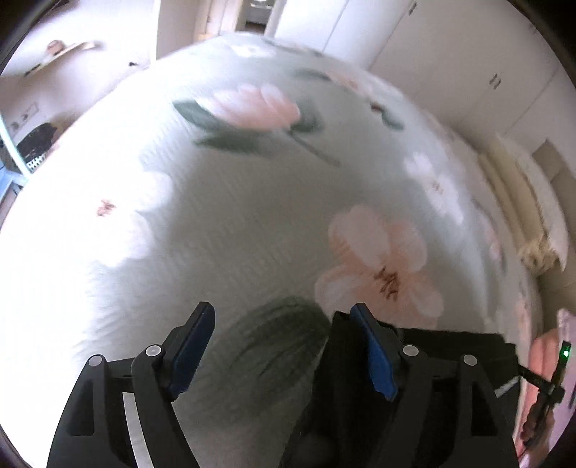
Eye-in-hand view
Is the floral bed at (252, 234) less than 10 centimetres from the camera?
No
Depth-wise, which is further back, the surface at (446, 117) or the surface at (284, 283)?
The surface at (446, 117)
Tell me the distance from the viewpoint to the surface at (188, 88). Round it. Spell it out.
Twenty-six centimetres
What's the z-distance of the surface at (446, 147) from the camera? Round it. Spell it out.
Fifty-five centimetres
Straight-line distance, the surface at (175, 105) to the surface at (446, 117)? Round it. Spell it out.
One hundred eighty-nine centimetres
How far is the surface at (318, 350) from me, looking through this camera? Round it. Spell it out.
Eighteen centimetres
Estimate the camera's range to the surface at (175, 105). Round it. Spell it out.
Twenty-four centimetres
